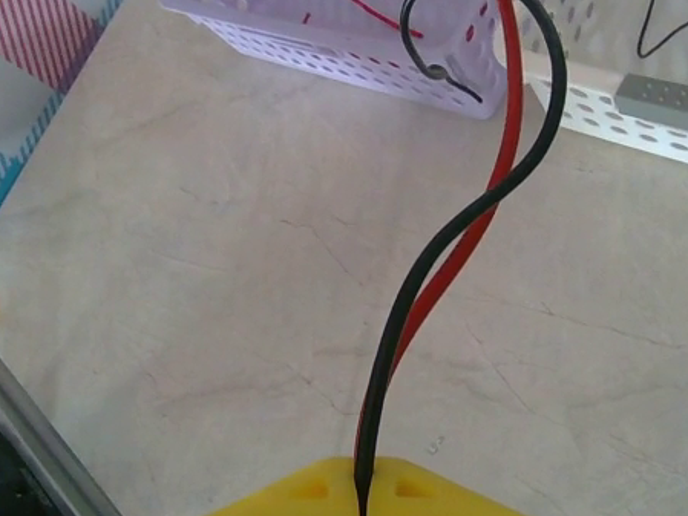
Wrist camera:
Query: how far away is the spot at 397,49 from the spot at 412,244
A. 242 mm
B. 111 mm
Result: B
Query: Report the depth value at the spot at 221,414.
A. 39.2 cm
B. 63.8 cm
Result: A
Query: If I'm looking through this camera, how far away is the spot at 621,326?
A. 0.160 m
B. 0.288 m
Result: B
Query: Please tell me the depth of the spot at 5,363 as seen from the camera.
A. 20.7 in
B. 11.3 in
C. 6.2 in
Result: A
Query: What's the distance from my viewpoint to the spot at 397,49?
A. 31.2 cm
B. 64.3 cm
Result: A
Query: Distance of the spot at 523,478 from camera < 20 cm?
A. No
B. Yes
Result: A
